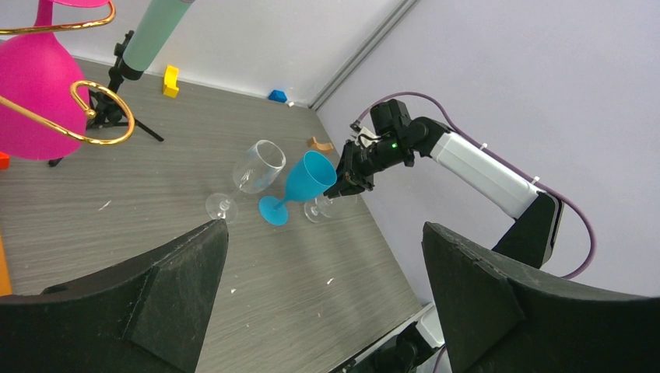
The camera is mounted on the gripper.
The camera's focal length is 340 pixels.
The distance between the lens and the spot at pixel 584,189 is 69.3 centimeters.
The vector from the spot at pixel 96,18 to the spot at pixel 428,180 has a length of 81.3 centimeters.
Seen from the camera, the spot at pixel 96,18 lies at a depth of 61.3 centimeters.
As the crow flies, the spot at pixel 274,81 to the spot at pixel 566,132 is 74.2 centimeters.
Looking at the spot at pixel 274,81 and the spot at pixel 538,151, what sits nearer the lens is the spot at pixel 538,151.
